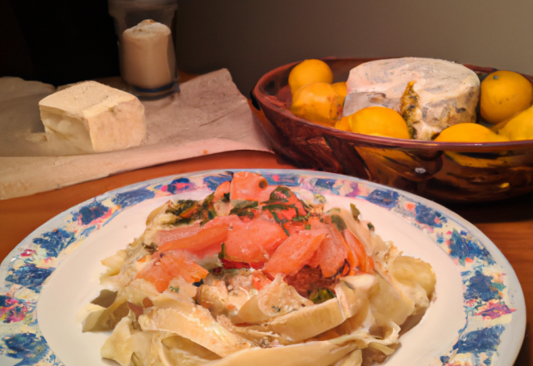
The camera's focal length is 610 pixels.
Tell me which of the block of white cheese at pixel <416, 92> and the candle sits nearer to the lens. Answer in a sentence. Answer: The block of white cheese sits closer.
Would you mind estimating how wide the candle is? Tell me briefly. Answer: Maybe 0.069 m.
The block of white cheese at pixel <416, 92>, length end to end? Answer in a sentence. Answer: It's about 0.121 m long.
